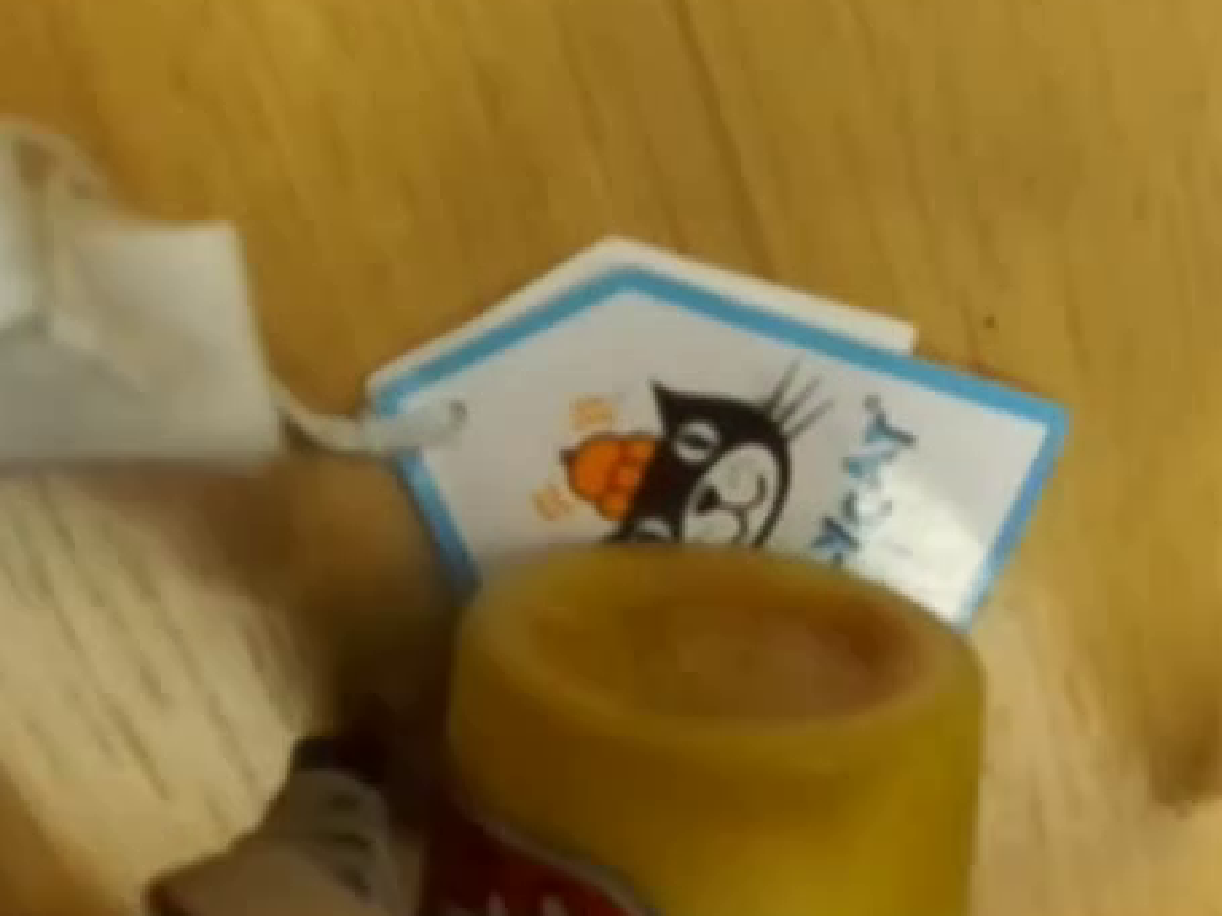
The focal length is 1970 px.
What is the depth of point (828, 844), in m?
0.123
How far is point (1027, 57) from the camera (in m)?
0.138
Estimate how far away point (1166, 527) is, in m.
0.157
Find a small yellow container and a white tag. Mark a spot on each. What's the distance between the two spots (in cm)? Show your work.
Small yellow container: at (718, 713), depth: about 12.9 cm
White tag: at (683, 417), depth: about 14.7 cm
Offset across the image: about 2.1 cm
Depth offset = 14.7 - 12.9 = 1.8 cm
Distance = sqrt(offset across the image^2 + depth offset^2) = sqrt(2.1^2 + 1.8^2) = 2.8 cm
